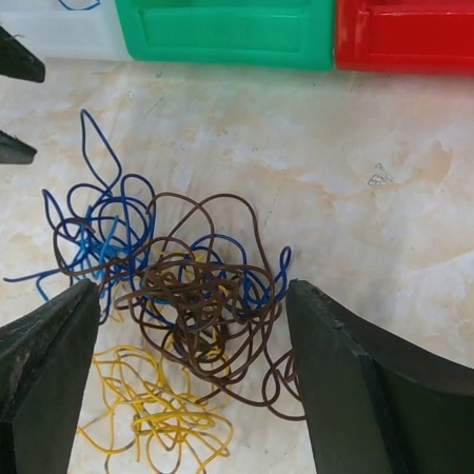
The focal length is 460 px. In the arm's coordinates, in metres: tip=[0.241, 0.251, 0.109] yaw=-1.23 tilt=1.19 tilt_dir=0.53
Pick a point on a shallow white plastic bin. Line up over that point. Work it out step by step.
Shallow white plastic bin: pixel (59, 32)
Going straight down, the gripper lands at: (273, 311)
Error right in the picture: about -0.120 m
Error up in the picture: about 0.173 m
Picture right, in the arm's axes = (cos(yaw), sin(yaw)) = (cos(-1.23), sin(-1.23)) = (0.334, -0.942)
Picture up, in the arm's axes = (-sin(yaw), cos(yaw)) = (0.942, 0.334)
Move = error right * picture right + error up * picture up = -0.120 * (0.334, -0.942) + 0.173 * (0.942, 0.334) = (0.123, 0.171) m
Target = tip + move = (0.241, 0.251) + (0.123, 0.171) = (0.364, 0.422) m
Length of the move = sqrt(0.123^2 + 0.171^2) = 0.211 m
Already lined up (within 0.02 m)? 0.211 >= 0.02, so no
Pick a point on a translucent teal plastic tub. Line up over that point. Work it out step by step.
Translucent teal plastic tub: pixel (201, 15)
Going straight down, the gripper lands at: (273, 311)
Error right in the picture: about -0.019 m
Error up in the picture: about 0.147 m
Picture right, in the arm's axes = (cos(yaw), sin(yaw)) = (cos(-1.23), sin(-1.23)) = (0.334, -0.942)
Picture up, in the arm's axes = (-sin(yaw), cos(yaw)) = (0.942, 0.334)
Move = error right * picture right + error up * picture up = -0.019 * (0.334, -0.942) + 0.147 * (0.942, 0.334) = (0.132, 0.067) m
Target = tip + move = (0.241, 0.251) + (0.132, 0.067) = (0.373, 0.318) m
Length of the move = sqrt(0.132^2 + 0.067^2) = 0.148 m
Already lined up (within 0.02 m)? 0.148 >= 0.02, so no
